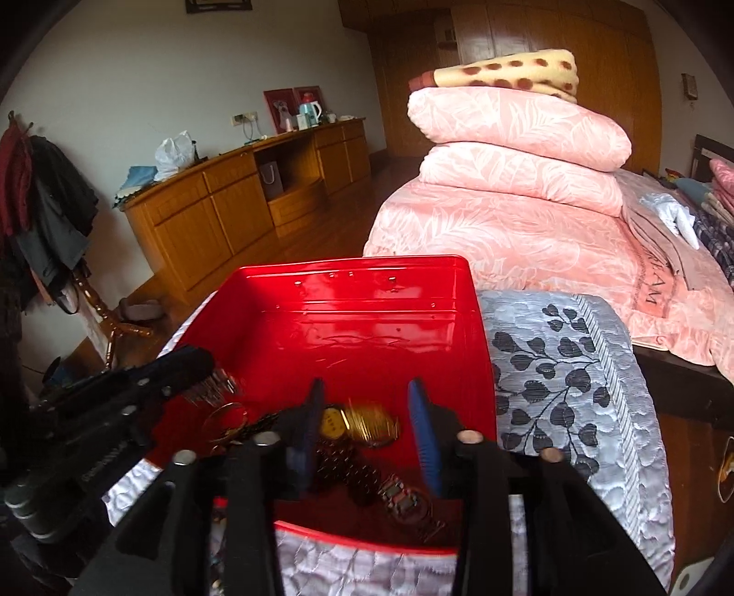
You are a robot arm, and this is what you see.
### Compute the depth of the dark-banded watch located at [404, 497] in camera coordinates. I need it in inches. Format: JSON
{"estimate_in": 5.7}

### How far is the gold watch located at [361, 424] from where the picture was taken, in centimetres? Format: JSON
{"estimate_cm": 19.8}

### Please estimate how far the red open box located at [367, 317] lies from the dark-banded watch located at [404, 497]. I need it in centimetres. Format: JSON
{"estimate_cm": 18.8}

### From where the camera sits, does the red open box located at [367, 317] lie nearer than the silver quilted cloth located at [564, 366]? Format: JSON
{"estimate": false}

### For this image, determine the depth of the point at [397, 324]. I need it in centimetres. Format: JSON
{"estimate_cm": 28.5}

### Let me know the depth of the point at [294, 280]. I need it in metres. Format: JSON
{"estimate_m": 0.294}

